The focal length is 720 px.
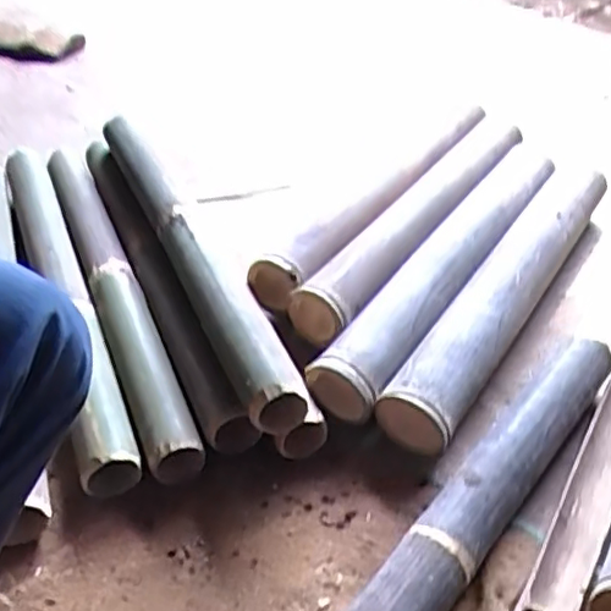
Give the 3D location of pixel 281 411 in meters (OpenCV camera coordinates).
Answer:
(-0.021, 0.095, 0.649)

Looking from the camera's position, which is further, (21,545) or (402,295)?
(402,295)

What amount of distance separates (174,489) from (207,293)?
20.0cm

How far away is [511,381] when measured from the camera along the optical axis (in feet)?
2.615

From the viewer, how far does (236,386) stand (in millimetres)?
675

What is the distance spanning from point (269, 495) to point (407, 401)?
0.527ft

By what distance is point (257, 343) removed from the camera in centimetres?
68.4

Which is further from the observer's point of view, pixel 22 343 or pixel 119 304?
pixel 119 304

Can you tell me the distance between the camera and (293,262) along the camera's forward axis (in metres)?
0.839

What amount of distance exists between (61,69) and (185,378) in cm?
96.7

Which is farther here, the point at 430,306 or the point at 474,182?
the point at 474,182

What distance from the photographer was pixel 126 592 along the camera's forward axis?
2.030ft

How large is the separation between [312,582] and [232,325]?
24.8 centimetres

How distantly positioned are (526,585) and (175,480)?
331 millimetres

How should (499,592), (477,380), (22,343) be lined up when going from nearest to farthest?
1. (22,343)
2. (499,592)
3. (477,380)

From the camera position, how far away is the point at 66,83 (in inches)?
55.49

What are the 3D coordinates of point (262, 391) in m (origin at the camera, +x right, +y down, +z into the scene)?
(-0.038, 0.076, 0.637)

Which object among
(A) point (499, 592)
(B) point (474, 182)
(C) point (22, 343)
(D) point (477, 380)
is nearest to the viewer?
(C) point (22, 343)

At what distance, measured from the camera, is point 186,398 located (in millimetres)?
732

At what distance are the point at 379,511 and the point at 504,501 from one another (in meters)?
0.114

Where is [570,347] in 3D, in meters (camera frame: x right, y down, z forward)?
(0.277, 0.044, 0.747)

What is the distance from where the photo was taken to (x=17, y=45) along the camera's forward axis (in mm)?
1556

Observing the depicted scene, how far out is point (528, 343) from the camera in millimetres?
834
